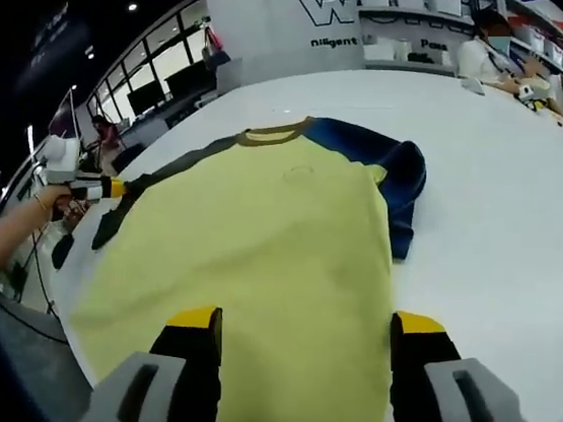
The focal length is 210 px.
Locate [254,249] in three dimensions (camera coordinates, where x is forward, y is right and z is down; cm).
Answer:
(17.3, -2.3, 3.1)

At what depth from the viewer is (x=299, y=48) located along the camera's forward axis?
1.99 meters

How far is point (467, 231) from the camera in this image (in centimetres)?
12.7

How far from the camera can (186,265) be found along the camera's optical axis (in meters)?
0.18

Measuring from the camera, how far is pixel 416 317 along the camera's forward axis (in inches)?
3.09

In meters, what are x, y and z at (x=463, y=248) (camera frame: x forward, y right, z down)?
(0.119, 0.139, 0.028)

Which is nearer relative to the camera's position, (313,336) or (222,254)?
(313,336)

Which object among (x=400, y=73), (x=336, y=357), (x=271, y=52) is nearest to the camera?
(x=336, y=357)

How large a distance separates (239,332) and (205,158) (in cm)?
29.0

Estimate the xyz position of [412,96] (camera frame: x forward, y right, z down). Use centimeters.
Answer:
(38.5, 30.3, -27.7)

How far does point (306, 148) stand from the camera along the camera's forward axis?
27.5cm

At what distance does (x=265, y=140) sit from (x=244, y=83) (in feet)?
6.83

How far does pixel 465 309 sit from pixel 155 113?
268.0 cm

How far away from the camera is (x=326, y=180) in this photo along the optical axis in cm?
21.1

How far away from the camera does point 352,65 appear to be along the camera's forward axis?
1.97 meters

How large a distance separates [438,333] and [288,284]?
0.330 feet

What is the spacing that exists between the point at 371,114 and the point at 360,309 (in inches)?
13.59

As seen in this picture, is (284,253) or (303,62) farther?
(303,62)

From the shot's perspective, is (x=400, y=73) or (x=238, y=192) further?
(x=400, y=73)

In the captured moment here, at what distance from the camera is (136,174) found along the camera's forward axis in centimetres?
44.5

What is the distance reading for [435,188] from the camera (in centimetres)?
17.1

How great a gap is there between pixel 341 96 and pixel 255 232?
1.407ft

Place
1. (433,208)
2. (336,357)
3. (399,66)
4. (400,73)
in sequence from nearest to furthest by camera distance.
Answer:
1. (336,357)
2. (433,208)
3. (400,73)
4. (399,66)
